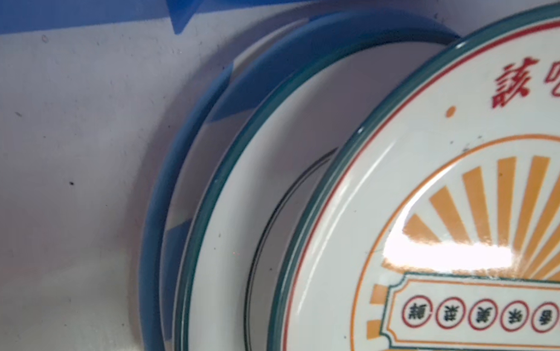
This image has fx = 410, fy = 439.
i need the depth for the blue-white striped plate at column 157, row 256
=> 5.4 inches
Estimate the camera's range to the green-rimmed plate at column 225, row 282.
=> 5.3 inches
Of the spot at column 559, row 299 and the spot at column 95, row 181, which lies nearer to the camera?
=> The spot at column 95, row 181
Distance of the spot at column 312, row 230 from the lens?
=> 4.9 inches
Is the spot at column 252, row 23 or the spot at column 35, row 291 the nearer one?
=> The spot at column 35, row 291
